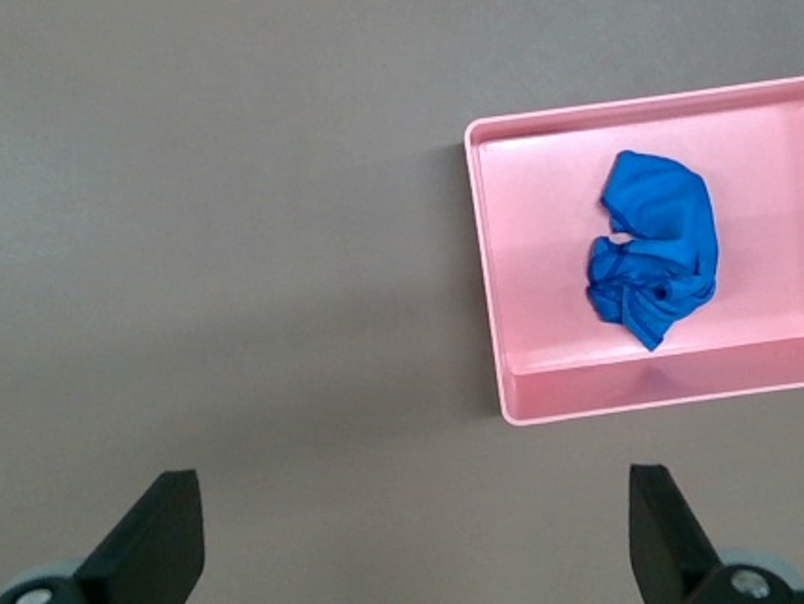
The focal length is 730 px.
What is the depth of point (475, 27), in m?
0.647
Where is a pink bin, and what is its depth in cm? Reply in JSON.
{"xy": [789, 152], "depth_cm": 65.3}
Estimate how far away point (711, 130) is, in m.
0.652
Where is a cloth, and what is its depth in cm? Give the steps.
Pixel: (649, 280)
Endpoints: (639, 338), (675, 161)
Size in pixels = √((675 − 639)² + (338 − 161)²) = 181 px
Actual size ≈ 16.0 cm
Distance from the camera = focal length × actual size ÷ size in pixels = 730 × 16.0 ÷ 181 = 64.5 cm
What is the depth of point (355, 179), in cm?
65.9
